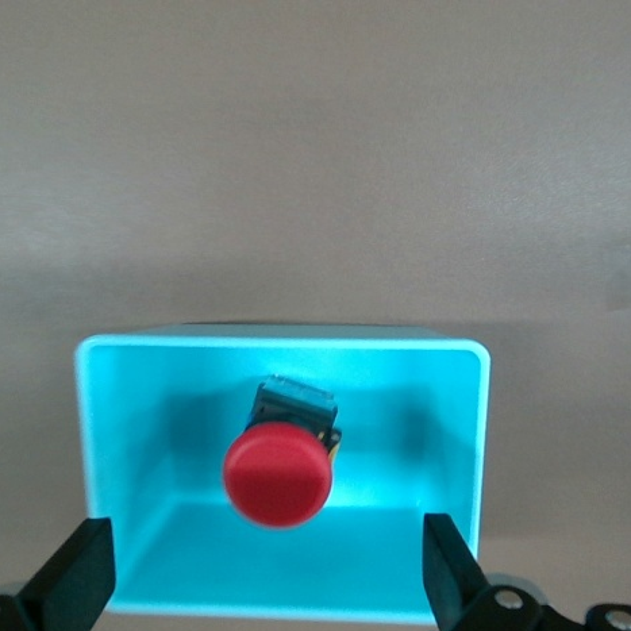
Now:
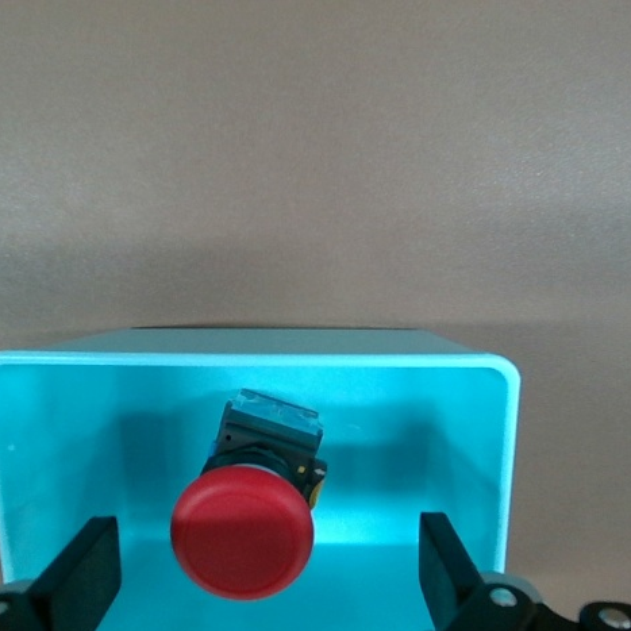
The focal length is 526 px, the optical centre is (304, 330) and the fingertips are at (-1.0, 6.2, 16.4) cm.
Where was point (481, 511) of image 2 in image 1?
[462, 475]
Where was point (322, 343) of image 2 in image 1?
[339, 332]
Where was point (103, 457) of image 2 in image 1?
[157, 428]
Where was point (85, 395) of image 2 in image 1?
[147, 376]
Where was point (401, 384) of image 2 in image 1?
[400, 370]
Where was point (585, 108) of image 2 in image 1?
[552, 147]
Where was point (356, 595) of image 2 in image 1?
[362, 544]
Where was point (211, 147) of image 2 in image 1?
[248, 177]
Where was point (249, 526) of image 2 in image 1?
[283, 469]
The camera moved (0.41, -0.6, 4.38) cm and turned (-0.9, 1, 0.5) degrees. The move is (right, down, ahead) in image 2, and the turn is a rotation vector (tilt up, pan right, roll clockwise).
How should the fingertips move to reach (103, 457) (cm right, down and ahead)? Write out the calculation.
In image 1: (157, 428)
Lens distortion: small
With the camera's turn undone = (157, 428) rotated by (0.9, -1, -0.5) degrees = (148, 421)
Shift in x = 148 - 103 = 45 px
Pixels from centre = 148 - 304 = -156 px
Depth = (focal length * move right - pixels from centre * move ahead) / shift = (526 * 0.41 - (-156) * 4.38) / 45 = (215.66 - (-683.28)) / 45 = 898.94 / 45 = 20.0 cm
Right of the camera = (x - centre x) * depth / focal length = (103 - 304) * 20.0 / 526 = -7.6 cm
Down from the camera = (y - centre y) * depth / focal length = (457 - 330) * 20.0 / 526 = 4.8 cm
Offset = (right, down, depth) - fingertips = (-7.6, 4.8, 20.0) - (-1.0, 6.2, 16.4) = (-6.6, -1.4, 3.6) cm
Between the fingers? no
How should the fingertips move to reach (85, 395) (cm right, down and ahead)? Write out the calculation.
In image 1: (147, 376)
Lens distortion: small
With the camera's turn undone = (147, 376) rotated by (0.9, -1, -0.5) degrees = (138, 369)
Shift in x = 138 - 85 = 53 px
Pixels from centre = 138 - 304 = -166 px
Depth = (focal length * move right - pixels from centre * move ahead) / shift = (526 * 0.41 - (-166) * 4.38) / 53 = (215.66 - (-727.08)) / 53 = 942.74 / 53 = 17.8 cm
Right of the camera = (x - centre x) * depth / focal length = (85 - 304) * 17.8 / 526 = -7.4 cm
Down from the camera = (y - centre y) * depth / focal length = (395 - 330) * 17.8 / 526 = 2.2 cm
Offset = (right, down, depth) - fingertips = (-7.4, 2.2, 17.8) - (-1.0, 6.2, 16.4) = (-6.4, -4.0, 1.4) cm
Between the fingers? no
